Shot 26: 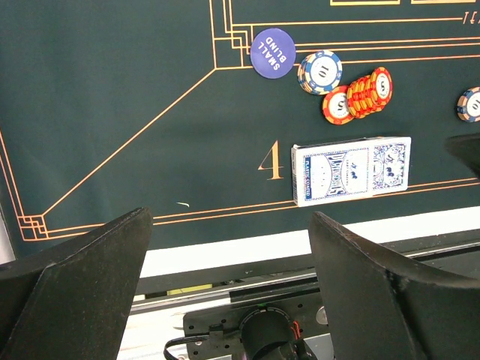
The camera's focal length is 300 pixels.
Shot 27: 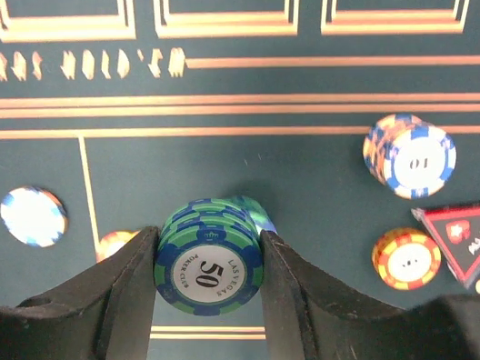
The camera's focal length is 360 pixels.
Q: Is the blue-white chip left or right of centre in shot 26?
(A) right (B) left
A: A
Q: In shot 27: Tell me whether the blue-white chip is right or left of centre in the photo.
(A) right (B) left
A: B
